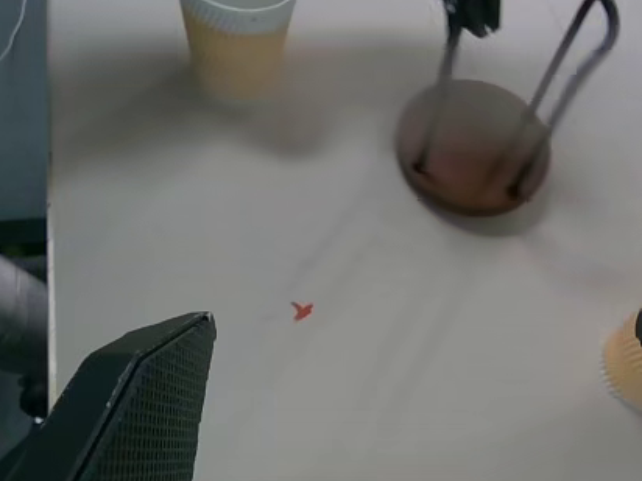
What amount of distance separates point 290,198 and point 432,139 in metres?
0.113

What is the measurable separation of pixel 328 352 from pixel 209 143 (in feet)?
0.513

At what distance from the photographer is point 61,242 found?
1.156 ft

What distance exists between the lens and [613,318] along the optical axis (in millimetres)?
382

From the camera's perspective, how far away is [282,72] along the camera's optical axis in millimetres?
441

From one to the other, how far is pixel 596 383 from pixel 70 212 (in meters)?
0.327

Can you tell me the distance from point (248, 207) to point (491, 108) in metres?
0.200

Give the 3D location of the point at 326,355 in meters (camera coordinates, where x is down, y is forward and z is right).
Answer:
(0.064, 0.341, 0.003)

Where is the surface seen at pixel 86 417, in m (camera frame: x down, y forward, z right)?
(0.019, 0.067, -0.025)

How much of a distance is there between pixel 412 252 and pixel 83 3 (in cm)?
28.9

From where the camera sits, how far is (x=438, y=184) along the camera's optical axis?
406mm

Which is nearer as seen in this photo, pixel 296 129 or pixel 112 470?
pixel 112 470

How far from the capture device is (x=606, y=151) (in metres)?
0.454

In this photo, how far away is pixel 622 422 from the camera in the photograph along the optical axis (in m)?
0.347

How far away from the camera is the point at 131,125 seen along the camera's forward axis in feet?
1.315

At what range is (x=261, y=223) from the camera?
0.377 meters

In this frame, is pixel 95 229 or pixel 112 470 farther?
pixel 95 229

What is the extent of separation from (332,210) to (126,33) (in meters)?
0.194

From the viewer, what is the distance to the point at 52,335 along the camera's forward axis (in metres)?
0.327

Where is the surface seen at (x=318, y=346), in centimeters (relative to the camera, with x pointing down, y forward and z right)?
(6.0, 34.3, -0.1)
